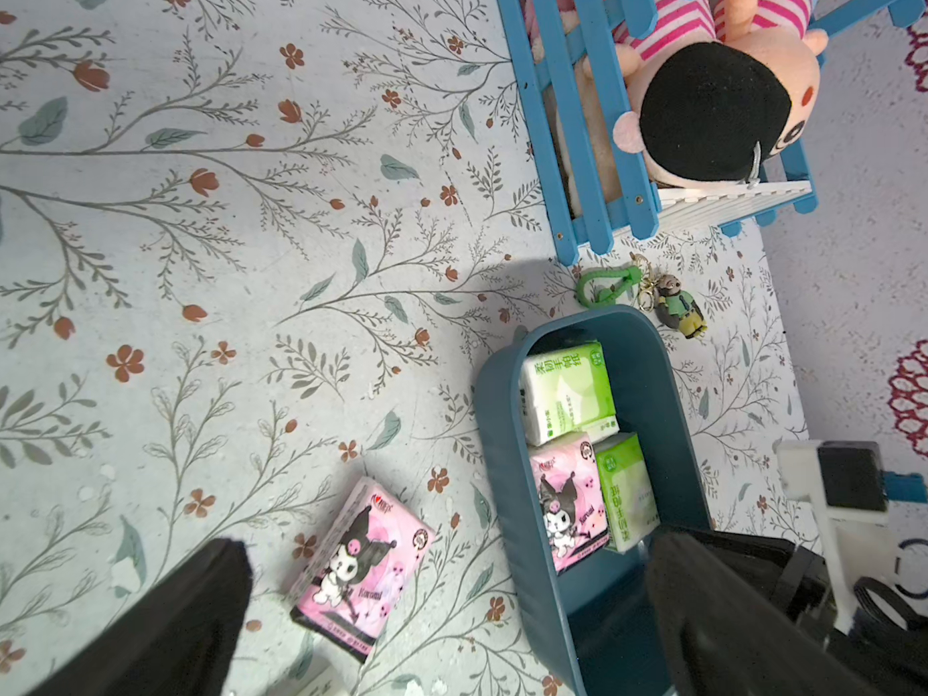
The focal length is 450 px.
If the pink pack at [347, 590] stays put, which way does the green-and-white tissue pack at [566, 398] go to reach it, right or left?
Left.
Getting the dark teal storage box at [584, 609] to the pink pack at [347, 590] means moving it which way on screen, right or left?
Left.
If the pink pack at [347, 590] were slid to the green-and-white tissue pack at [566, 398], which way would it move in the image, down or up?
Up.
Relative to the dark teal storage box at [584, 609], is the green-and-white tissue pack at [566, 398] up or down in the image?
Up.
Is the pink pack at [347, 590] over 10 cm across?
No.
